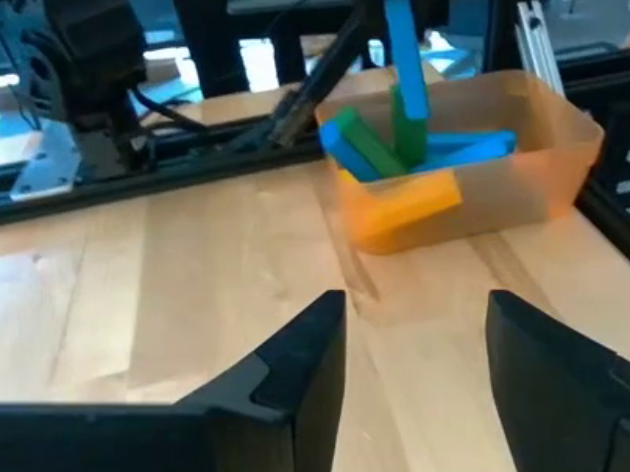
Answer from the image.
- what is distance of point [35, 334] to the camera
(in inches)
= 13.6
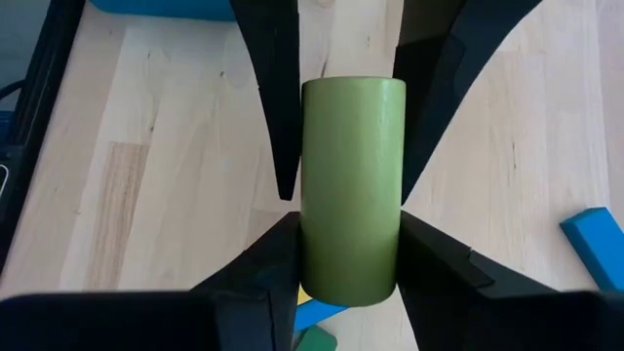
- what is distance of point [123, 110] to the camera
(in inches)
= 10.6
